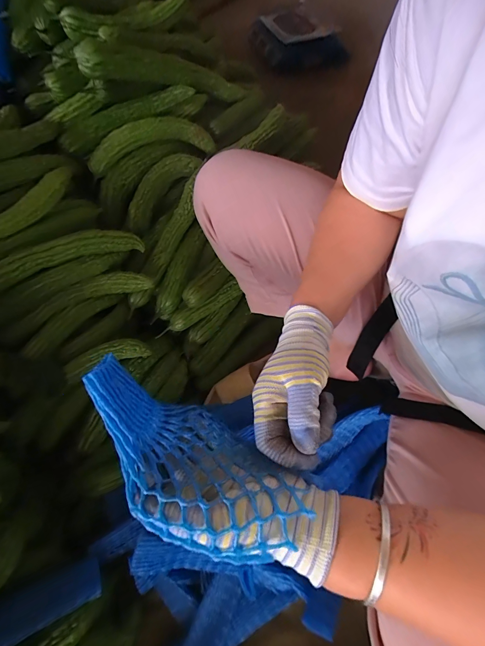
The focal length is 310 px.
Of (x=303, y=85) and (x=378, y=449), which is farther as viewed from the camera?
(x=303, y=85)

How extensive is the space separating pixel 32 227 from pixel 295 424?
518 mm

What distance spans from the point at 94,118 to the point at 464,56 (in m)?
0.589

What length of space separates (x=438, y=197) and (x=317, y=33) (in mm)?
1347

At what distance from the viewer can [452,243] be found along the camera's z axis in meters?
0.226

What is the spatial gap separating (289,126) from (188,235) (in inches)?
13.59

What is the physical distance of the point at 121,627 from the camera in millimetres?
450

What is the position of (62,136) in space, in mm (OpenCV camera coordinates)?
(-314, -324, 541)

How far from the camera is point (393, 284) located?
13.00 inches

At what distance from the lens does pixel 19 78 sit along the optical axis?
0.576 metres

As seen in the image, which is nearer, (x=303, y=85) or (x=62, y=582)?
(x=62, y=582)

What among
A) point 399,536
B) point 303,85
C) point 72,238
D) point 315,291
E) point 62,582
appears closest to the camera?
point 399,536

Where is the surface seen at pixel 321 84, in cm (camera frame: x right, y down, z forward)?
(29.6, -89.9, 117.1)

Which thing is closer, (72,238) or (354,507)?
(354,507)

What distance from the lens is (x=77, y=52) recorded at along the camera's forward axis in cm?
45.4

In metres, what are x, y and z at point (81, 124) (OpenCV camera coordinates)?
(-0.287, -0.355, 0.556)

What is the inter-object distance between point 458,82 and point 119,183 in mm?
561

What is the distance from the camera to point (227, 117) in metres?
0.646

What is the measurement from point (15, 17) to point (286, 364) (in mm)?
724

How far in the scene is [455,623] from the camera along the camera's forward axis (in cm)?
18.5

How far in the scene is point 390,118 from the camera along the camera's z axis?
0.244 meters

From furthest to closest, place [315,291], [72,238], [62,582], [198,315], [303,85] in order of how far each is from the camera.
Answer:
[303,85]
[198,315]
[72,238]
[62,582]
[315,291]

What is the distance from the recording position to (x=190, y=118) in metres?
0.627
